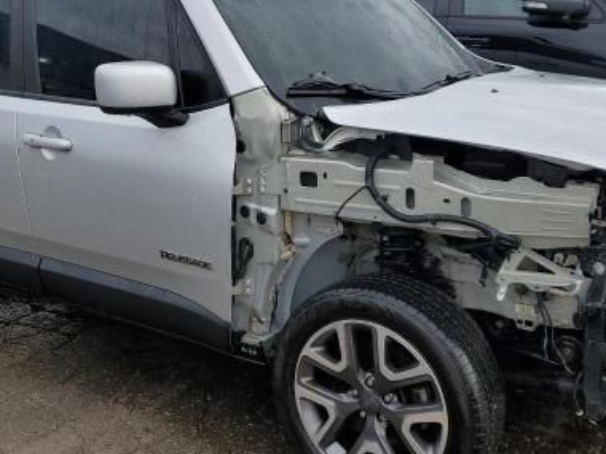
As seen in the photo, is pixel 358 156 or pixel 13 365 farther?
pixel 13 365

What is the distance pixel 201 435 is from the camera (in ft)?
10.9

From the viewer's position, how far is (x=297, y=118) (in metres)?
2.93

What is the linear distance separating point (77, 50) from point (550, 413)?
2.40m

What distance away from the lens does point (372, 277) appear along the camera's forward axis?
9.17 ft

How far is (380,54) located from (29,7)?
59.6 inches

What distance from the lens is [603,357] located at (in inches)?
97.3

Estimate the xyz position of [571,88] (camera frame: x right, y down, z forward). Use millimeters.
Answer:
(1079, -557, 3381)

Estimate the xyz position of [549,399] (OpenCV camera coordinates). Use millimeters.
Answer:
(1012, 707, 3497)

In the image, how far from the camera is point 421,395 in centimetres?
272

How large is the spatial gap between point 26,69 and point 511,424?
97.1 inches

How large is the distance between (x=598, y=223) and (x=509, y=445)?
3.52 feet

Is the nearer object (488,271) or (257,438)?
(488,271)

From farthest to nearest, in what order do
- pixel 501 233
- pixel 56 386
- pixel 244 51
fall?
1. pixel 56 386
2. pixel 244 51
3. pixel 501 233

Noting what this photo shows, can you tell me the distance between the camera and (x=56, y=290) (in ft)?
12.0

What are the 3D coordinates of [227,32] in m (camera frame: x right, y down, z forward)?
(-0.27, -0.71, 3.06)

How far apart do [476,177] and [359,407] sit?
0.84 m

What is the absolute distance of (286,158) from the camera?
290 centimetres

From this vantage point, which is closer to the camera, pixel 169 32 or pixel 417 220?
pixel 417 220

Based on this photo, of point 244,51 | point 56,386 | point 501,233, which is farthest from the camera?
point 56,386

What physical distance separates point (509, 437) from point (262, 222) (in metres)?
1.25

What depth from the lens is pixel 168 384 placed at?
3.77m

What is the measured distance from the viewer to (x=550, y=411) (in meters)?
3.40
